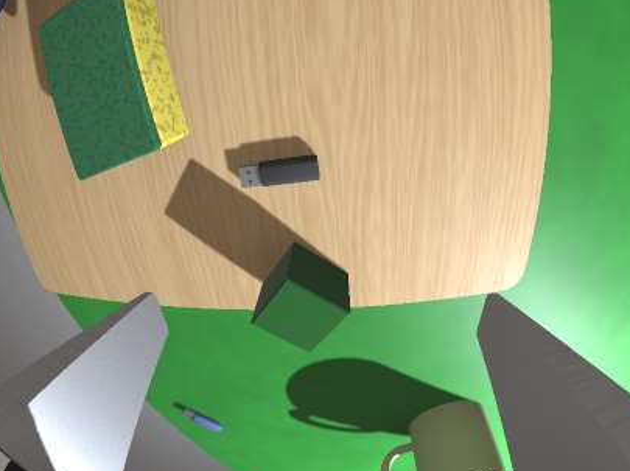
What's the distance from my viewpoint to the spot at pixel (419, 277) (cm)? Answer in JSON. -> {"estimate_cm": 20.9}
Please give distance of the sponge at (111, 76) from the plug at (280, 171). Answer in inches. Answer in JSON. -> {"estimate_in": 4.0}
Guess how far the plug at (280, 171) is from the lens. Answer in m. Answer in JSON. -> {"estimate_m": 0.171}
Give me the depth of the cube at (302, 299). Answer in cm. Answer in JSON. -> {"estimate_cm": 17.1}
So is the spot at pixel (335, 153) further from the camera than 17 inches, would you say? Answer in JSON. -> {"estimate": false}
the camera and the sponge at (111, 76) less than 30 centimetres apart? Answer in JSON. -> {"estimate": true}
